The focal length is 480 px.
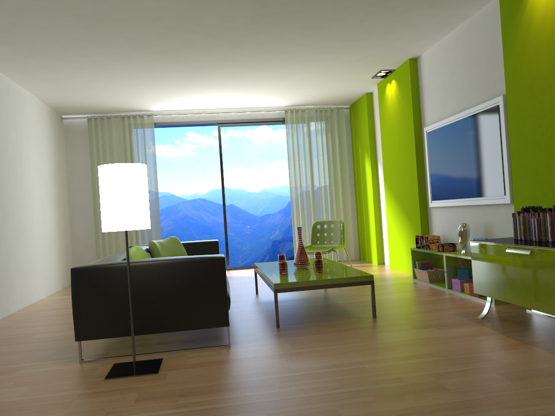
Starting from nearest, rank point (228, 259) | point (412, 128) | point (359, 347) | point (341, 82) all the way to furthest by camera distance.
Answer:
point (359, 347) → point (412, 128) → point (341, 82) → point (228, 259)

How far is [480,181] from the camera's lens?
4550mm

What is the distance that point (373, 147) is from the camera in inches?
289

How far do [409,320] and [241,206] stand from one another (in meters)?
10.7

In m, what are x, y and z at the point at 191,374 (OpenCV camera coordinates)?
(-0.49, 0.96, 2.77)

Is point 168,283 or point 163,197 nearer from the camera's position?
point 168,283

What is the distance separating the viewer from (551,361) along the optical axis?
2.57 meters

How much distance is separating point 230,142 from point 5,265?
950cm

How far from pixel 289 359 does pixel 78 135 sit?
19.9 feet

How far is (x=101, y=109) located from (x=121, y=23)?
337 cm

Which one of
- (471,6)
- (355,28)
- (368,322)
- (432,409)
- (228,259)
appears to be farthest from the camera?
(228,259)

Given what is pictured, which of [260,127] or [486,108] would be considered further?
[260,127]

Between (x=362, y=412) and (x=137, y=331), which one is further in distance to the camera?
(x=137, y=331)

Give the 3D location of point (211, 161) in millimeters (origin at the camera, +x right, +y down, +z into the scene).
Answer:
(-1938, -1368, 14028)

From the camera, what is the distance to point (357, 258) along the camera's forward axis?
8.20 meters

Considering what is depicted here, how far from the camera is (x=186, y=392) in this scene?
2.47 m

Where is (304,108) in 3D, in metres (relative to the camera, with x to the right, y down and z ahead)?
(0.45, -1.65, 7.99)

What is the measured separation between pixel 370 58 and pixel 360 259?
11.9ft

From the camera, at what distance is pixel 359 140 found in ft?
25.7

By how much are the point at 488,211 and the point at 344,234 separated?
74.2 inches

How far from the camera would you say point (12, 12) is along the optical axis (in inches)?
151

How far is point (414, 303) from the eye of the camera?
4329 mm

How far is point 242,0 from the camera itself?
3.91 metres
